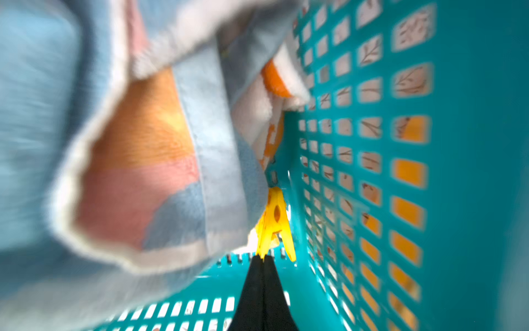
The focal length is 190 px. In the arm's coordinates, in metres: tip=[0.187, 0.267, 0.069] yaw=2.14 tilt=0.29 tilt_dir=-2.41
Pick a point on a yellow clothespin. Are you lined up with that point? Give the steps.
Yellow clothespin: at (272, 224)
Where the gripper would land: (265, 234)
Offset right in the picture ≈ 0.004 m
Offset up in the picture ≈ 0.007 m
Picture right, in the arm's axes = (cos(yaw), sin(yaw)) = (cos(2.14), sin(2.14)) = (-0.539, 0.842)
Picture up, in the arm's axes = (-sin(yaw), cos(yaw)) = (-0.842, -0.539)
Move = offset right * picture right + offset up * picture up = 0.004 * (-0.539, 0.842) + 0.007 * (-0.842, -0.539) = (-0.008, 0.000) m
New position = tip + move = (0.187, 0.267) + (-0.008, 0.000) = (0.179, 0.267) m
Distance to move = sqrt((-0.008)^2 + 0.000^2) = 0.008 m
Lined up (within 0.02 m)? 0.008 < 0.02, so yes
